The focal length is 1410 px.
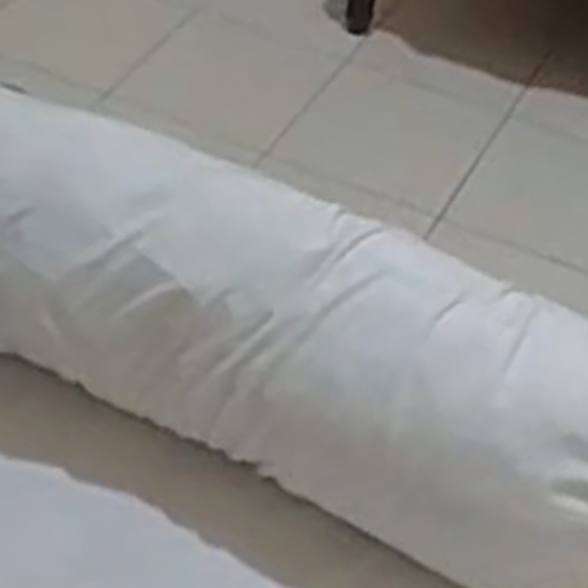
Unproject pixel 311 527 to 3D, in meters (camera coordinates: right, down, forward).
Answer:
(0.013, 0.171, 1.057)

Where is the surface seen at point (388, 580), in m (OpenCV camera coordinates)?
(0.068, 0.206, 1.034)

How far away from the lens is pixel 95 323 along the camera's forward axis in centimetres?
106.7

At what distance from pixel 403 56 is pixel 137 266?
1431 millimetres

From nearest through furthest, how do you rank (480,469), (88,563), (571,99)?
(480,469) → (88,563) → (571,99)

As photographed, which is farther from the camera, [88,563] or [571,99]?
[571,99]

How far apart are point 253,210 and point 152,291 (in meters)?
0.10

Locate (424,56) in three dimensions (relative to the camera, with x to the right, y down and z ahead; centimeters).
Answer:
(22.7, -41.2, 241.4)

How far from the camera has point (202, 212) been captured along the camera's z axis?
3.459 feet

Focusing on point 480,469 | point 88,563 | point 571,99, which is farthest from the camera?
point 571,99

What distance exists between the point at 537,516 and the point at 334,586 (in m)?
0.17

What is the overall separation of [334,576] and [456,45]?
154.0 centimetres

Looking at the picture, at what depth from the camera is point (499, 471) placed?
3.182 feet

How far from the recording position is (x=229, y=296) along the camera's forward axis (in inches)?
40.45

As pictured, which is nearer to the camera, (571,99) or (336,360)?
(336,360)

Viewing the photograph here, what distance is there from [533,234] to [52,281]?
115.7cm

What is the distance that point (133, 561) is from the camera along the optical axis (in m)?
1.08

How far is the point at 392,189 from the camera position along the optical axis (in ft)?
7.08

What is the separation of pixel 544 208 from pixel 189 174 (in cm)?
114.1

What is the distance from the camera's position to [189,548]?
1.08 meters

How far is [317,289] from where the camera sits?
1.02 meters

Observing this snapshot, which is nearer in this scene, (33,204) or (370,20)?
(33,204)

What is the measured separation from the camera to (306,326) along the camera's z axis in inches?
39.82
